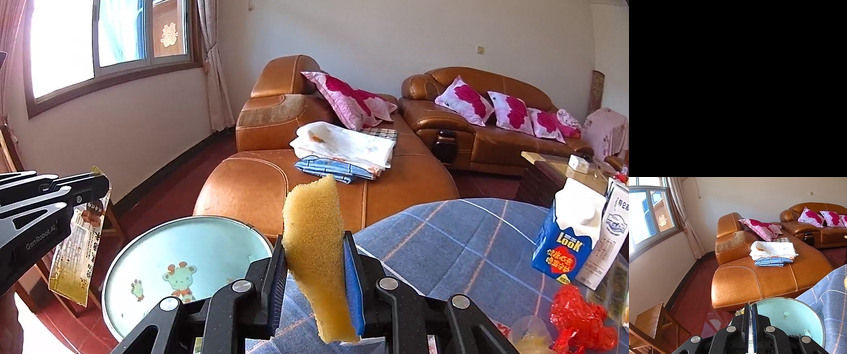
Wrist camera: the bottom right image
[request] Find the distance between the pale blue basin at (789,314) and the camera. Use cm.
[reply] Estimated at 28cm.
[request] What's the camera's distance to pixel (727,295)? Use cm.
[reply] The depth is 77cm.
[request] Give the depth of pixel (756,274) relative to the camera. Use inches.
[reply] The camera is 32in from pixel (756,274).
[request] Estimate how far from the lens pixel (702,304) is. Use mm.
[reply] Pixel (702,304) sits about 1314mm away.
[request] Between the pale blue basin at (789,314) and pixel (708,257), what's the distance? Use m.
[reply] That's roughly 2.59m.
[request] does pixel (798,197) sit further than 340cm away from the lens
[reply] no
